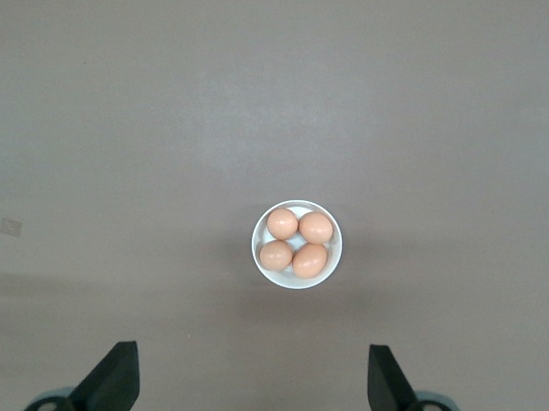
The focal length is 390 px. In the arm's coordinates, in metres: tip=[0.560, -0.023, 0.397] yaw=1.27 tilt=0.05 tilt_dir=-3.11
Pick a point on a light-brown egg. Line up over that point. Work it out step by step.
Light-brown egg: at (276, 253)
Where the gripper would land: (276, 237)
Error right in the image ≈ 0.000 m
Error up in the image ≈ -0.022 m
Image right, in the arm's axes = (cos(yaw), sin(yaw)) = (cos(1.27), sin(1.27)) = (0.296, 0.955)
Image up, in the arm's axes = (-sin(yaw), cos(yaw)) = (-0.955, 0.296)
Move = error right × image right + error up × image up = 0.000 × (0.296, 0.955) + (-0.022) × (-0.955, 0.296) = (0.021, -0.007) m
Goal = tip + move = (0.560, -0.023) + (0.021, -0.007) = (0.581, -0.030) m
Length of the move = √(0.021² + (-0.007)²) = 0.022 m
Lined up already (within 0.02 m)? 0.022 ≥ 0.02, so no
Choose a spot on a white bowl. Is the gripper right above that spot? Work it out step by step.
White bowl: at (285, 279)
Where the gripper would land: (276, 237)
Error right in the image ≈ 0.011 m
Error up in the image ≈ -0.058 m
Image right, in the arm's axes = (cos(yaw), sin(yaw)) = (cos(1.27), sin(1.27)) = (0.296, 0.955)
Image up, in the arm's axes = (-sin(yaw), cos(yaw)) = (-0.955, 0.296)
Move = error right × image right + error up × image up = 0.011 × (0.296, 0.955) + (-0.058) × (-0.955, 0.296) = (0.059, -0.007) m
Goal = tip + move = (0.560, -0.023) + (0.059, -0.007) = (0.619, -0.030) m
Length of the move = √(0.059² + (-0.007)²) = 0.059 m
Lined up (within 0.02 m)? 0.059 ≥ 0.02, so no
